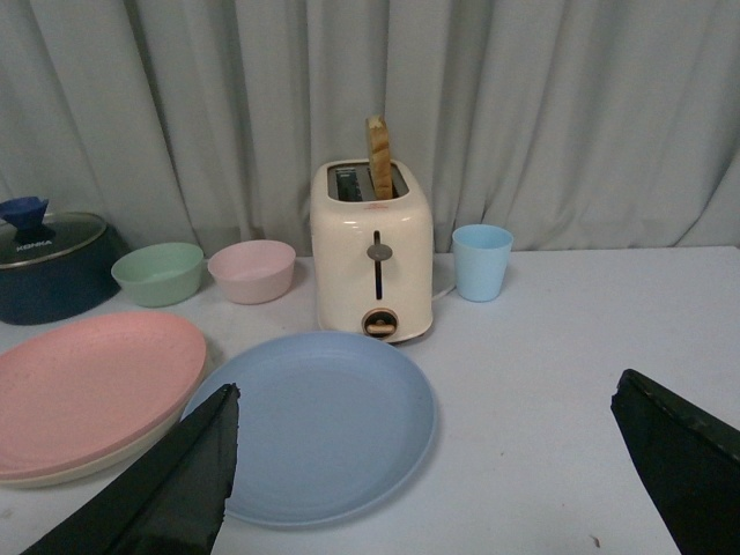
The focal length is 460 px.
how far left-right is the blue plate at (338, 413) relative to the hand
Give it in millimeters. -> 40 mm left
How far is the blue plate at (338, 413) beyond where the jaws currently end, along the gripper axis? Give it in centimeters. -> around 24.7 cm
